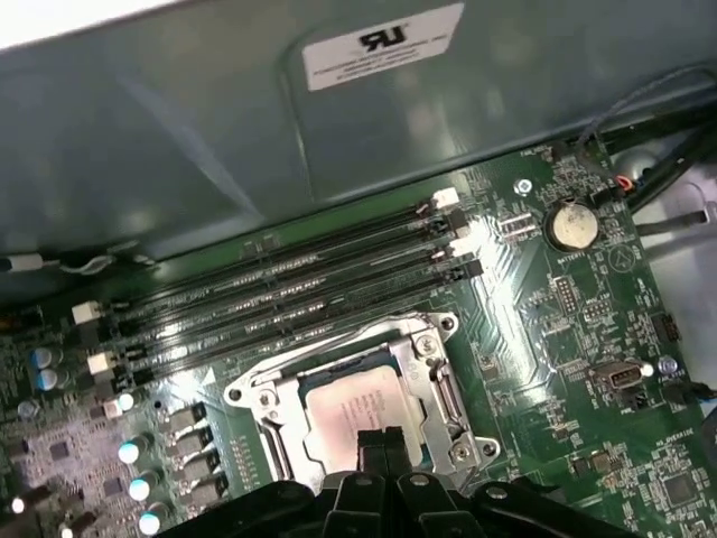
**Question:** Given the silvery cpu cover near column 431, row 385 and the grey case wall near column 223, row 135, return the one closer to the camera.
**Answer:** grey case wall

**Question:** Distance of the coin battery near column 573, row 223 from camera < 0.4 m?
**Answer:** Yes.

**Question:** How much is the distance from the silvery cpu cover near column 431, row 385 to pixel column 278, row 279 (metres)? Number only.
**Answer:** 0.077

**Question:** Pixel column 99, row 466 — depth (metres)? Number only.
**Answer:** 0.181

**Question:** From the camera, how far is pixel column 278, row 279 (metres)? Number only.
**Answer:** 0.188

